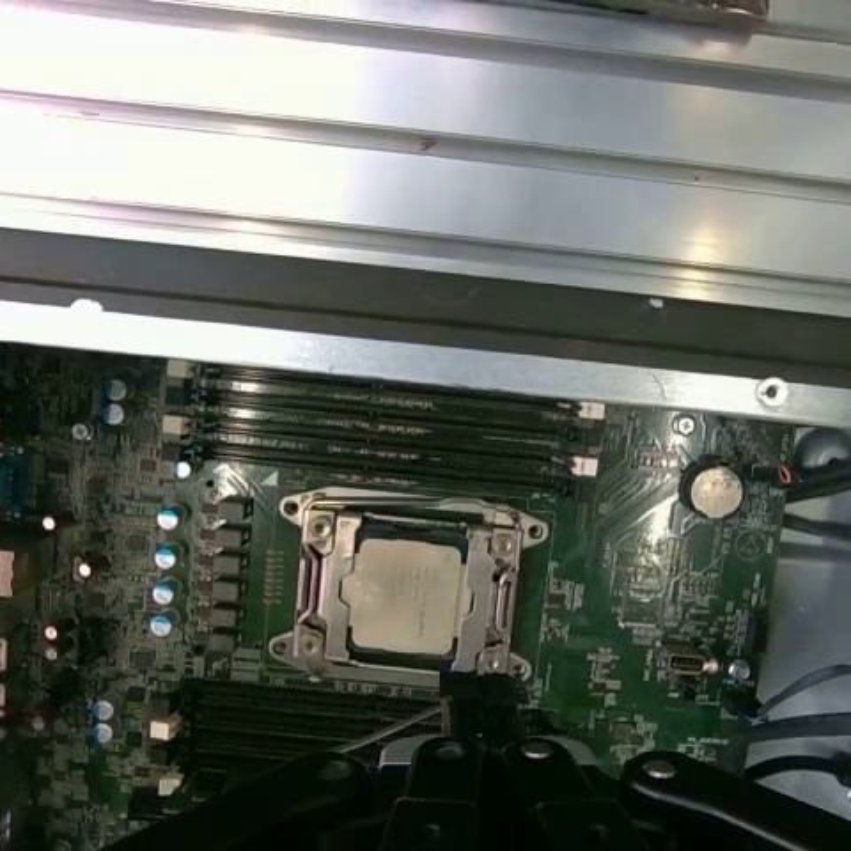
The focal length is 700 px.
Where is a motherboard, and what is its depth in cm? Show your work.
Location: (268, 550)
Opposite edges: (34, 598), (758, 660)
Span in the image = √((758 − 34)² + (660 − 598)²) = 727 px
Physical span ≈ 29.0 cm
Depth = focal length × physical span / span in the image = 700 × 29.0 / 727 = 27.9 cm
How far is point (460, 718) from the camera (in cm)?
13.7
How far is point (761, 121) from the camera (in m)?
0.29
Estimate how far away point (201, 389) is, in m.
0.26
